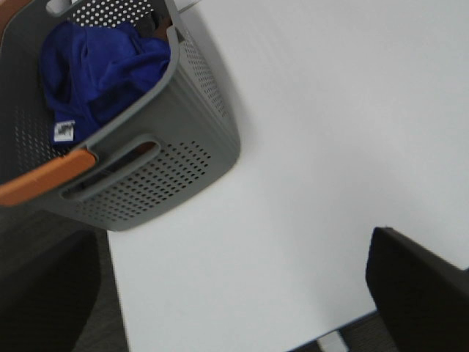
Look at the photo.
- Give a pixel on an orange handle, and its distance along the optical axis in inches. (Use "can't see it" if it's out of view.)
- x=44, y=180, 13.6 inches
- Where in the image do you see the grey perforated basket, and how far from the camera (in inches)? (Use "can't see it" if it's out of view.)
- x=169, y=169, 16.6 inches
